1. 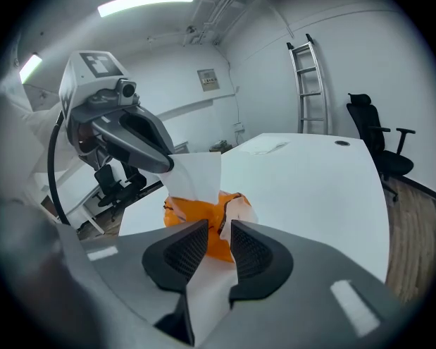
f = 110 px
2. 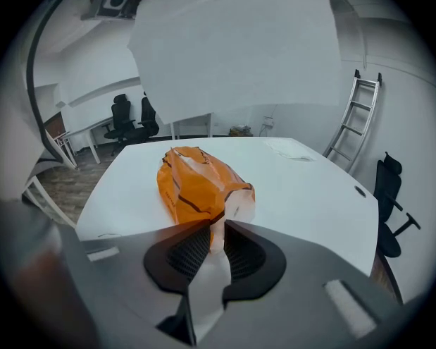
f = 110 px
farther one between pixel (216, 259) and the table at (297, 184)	table at (297, 184)
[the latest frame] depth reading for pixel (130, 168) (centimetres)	22.6
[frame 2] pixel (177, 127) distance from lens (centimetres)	208.7
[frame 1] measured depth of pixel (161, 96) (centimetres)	164.2
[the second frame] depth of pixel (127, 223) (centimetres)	12.5
